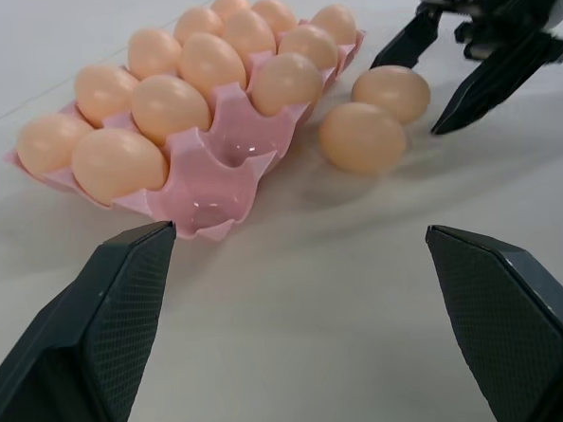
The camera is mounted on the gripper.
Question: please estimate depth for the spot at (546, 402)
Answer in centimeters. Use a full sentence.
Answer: The spot at (546, 402) lies at roughly 6.1 centimeters from the camera.

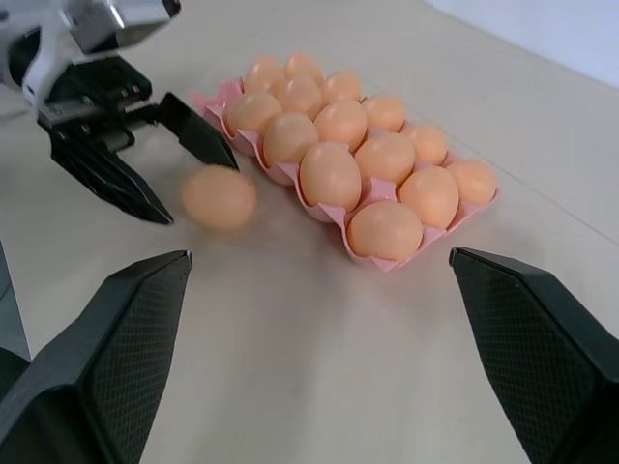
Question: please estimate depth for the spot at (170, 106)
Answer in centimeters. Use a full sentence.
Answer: The spot at (170, 106) lies at roughly 27.5 centimeters from the camera.

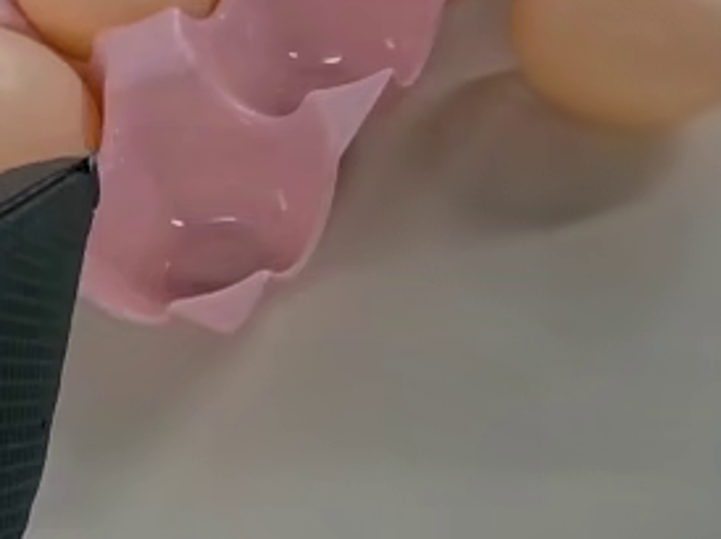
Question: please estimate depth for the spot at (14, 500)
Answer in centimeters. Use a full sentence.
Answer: The spot at (14, 500) lies at roughly 8.4 centimeters from the camera.

